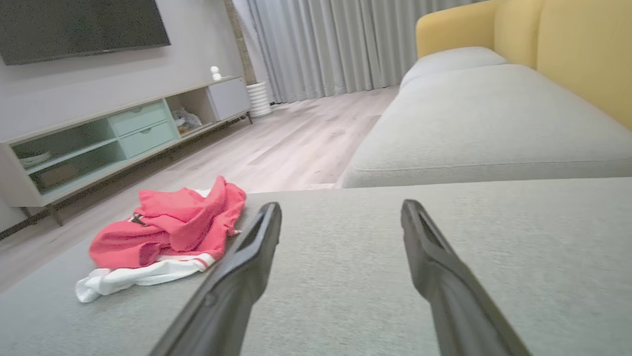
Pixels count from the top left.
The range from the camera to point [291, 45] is 374.6 centimetres.
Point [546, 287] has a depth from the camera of 19.9 centimetres.
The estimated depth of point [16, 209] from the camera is 178.3 centimetres.
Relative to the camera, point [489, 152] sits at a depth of 51.5 centimetres.
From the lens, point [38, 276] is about 43.0 centimetres away.
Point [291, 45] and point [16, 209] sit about 304.2 centimetres from each other.
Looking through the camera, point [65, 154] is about 186.3 centimetres away.
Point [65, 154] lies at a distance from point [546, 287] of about 237.1 centimetres.
